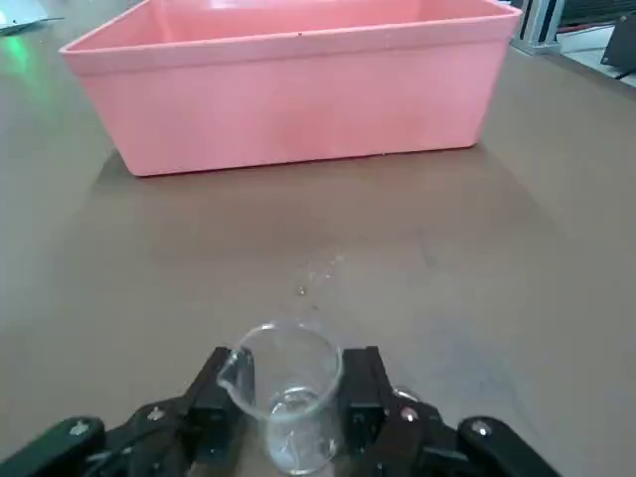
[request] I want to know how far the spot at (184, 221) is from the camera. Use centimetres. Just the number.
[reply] 27.5
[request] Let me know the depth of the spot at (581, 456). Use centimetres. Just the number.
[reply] 14.5
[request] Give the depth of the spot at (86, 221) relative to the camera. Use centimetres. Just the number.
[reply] 28.2
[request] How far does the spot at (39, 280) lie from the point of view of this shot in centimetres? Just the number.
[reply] 23.6
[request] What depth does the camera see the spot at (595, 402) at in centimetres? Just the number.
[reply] 16.0
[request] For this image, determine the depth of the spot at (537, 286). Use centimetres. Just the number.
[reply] 21.0
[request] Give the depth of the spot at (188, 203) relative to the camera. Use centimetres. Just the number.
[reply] 29.3
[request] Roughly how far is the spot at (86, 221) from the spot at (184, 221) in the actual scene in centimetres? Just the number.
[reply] 7.5
